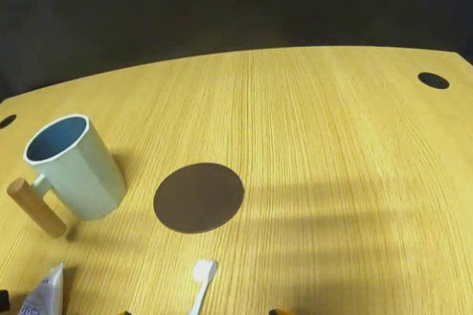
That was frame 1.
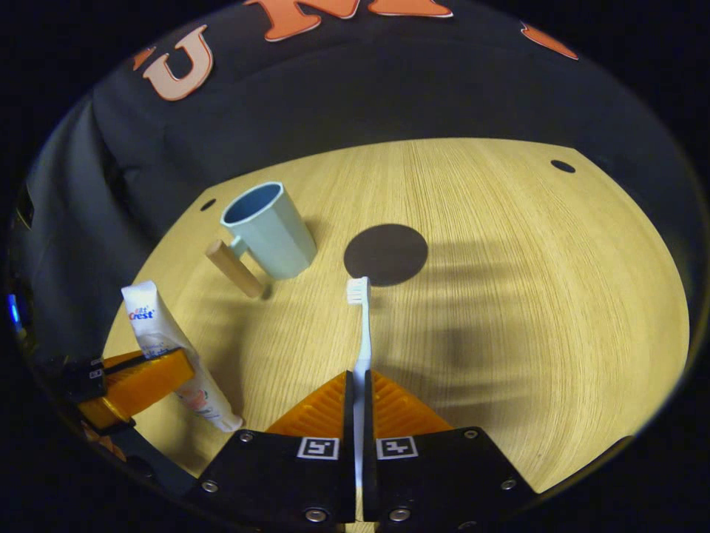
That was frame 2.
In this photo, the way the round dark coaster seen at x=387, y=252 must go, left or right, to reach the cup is left.
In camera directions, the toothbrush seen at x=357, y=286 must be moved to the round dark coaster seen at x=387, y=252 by 3.3 cm right, 3.7 cm up and 7.1 cm forward.
